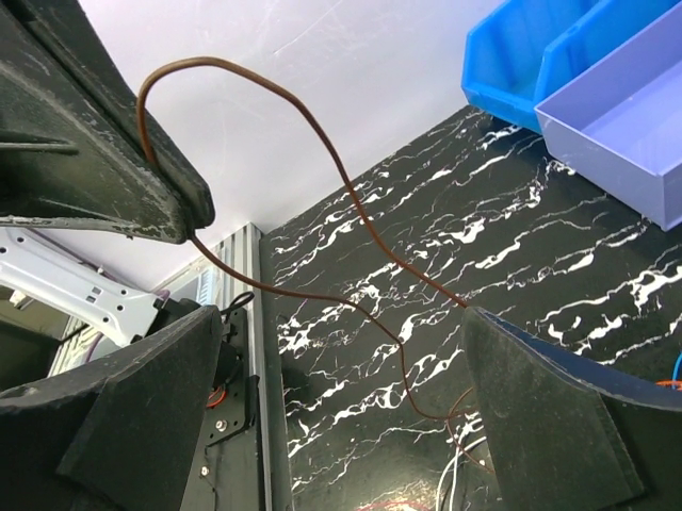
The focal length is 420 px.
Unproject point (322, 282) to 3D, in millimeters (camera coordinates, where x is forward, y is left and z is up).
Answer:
(589, 32, -32)

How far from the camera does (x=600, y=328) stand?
357 mm

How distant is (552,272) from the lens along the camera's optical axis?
0.410m

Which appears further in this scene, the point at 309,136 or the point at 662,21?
the point at 309,136

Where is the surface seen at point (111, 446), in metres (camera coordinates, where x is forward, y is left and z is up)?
(0.079, 0.045, -0.036)

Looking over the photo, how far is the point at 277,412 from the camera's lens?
500 mm

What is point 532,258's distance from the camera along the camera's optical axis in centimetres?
43.2

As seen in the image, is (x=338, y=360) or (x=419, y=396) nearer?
(x=419, y=396)

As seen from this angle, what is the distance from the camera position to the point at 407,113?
70.1 cm

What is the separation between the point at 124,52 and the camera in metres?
0.576

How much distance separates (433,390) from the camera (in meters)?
0.408

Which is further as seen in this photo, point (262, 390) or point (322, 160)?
point (322, 160)

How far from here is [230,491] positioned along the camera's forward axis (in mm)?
465

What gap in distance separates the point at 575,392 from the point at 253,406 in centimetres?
49.4

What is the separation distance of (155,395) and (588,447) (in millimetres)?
91

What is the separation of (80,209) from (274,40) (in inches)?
21.97

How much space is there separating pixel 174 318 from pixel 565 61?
52.0 cm

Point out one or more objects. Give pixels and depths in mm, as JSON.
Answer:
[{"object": "lavender bin", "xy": [629, 118], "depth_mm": 458}]
